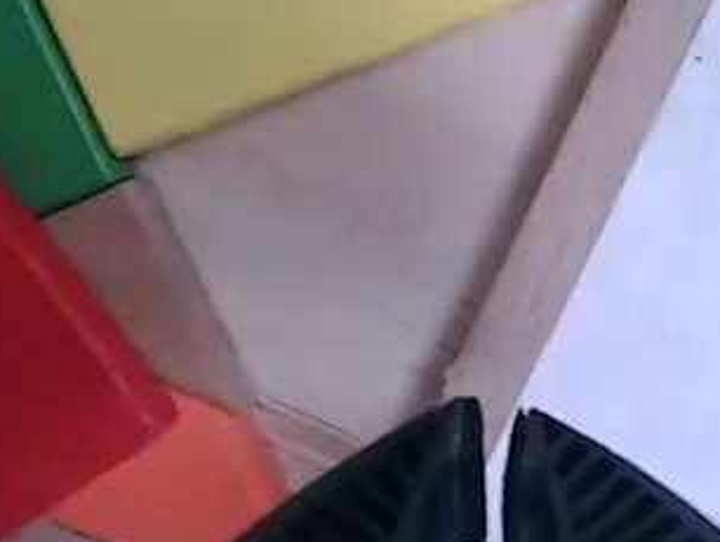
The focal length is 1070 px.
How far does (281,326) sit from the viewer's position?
157 millimetres

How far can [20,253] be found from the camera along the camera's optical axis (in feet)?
0.497

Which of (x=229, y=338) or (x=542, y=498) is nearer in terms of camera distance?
(x=542, y=498)

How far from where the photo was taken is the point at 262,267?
0.155 metres

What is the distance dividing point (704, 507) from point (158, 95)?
0.318ft

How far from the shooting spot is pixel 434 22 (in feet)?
0.456

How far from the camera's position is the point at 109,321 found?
15.8 cm

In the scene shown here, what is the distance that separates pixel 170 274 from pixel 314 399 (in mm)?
27

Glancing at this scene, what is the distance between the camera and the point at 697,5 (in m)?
0.133

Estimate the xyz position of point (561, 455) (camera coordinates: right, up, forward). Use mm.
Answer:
(22, -21, 118)

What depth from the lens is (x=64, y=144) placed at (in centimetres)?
15.3

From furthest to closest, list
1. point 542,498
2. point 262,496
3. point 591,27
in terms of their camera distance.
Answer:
point 262,496 → point 591,27 → point 542,498

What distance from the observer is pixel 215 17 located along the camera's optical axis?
144 millimetres

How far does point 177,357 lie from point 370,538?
6.1 centimetres

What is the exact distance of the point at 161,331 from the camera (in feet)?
0.521

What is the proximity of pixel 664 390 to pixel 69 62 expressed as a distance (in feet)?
0.308

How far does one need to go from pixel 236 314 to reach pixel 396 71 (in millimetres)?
42

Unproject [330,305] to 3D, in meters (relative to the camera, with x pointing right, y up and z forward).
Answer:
(-0.004, -0.005, 0.155)

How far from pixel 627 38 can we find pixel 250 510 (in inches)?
3.44

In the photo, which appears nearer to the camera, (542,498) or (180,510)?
(542,498)

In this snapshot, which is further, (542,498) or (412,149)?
(412,149)

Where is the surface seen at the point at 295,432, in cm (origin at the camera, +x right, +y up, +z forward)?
(-0.9, -2.4, 16.0)

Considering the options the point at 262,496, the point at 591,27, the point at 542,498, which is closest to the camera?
the point at 542,498
